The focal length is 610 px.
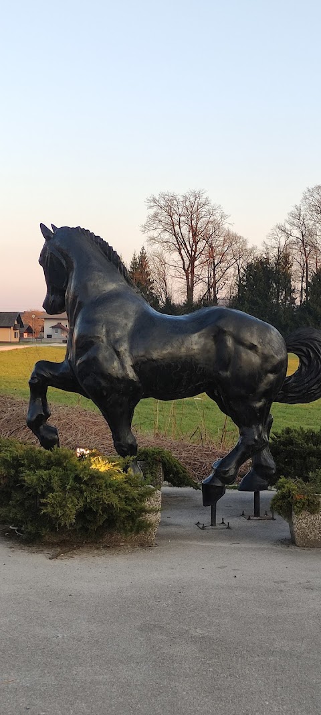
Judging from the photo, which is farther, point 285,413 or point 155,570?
point 285,413

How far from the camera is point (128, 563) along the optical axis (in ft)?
12.1

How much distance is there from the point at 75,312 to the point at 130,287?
0.49 meters

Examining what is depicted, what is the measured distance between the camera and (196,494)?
604 cm

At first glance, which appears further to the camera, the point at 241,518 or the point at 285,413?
the point at 285,413

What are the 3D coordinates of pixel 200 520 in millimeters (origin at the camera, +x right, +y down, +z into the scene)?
(328, 1319, 4938)

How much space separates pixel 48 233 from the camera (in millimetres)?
5062

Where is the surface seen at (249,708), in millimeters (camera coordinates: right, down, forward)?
(319, 1252, 2174)

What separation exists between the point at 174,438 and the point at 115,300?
16.7 feet

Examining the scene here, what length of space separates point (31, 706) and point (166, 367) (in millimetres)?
2677

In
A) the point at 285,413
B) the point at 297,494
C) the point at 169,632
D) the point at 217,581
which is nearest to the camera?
the point at 169,632

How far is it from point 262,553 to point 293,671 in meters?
1.57

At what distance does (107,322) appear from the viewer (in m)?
4.46

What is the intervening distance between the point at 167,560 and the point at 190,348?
1521mm

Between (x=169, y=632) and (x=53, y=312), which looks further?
(x=53, y=312)

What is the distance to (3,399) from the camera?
35.7 ft

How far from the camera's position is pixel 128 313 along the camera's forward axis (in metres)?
4.53

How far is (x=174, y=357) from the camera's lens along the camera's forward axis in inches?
177

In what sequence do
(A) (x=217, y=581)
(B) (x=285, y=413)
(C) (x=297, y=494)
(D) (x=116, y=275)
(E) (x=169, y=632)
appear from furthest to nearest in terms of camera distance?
(B) (x=285, y=413)
(D) (x=116, y=275)
(C) (x=297, y=494)
(A) (x=217, y=581)
(E) (x=169, y=632)

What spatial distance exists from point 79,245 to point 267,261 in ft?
126

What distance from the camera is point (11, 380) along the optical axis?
20.9 m

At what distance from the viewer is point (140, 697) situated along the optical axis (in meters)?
2.23

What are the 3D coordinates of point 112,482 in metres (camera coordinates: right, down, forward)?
(-0.32, 0.81, 3.98)
